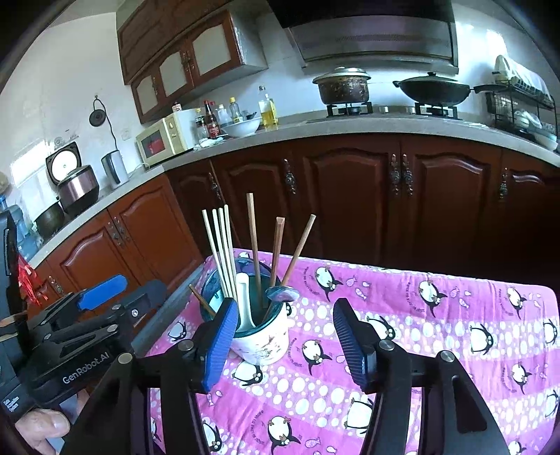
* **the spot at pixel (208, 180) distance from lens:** 97.6 cm
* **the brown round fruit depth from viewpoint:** not in view
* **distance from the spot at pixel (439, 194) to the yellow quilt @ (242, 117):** can't see any yellow quilt
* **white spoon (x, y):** (243, 300)
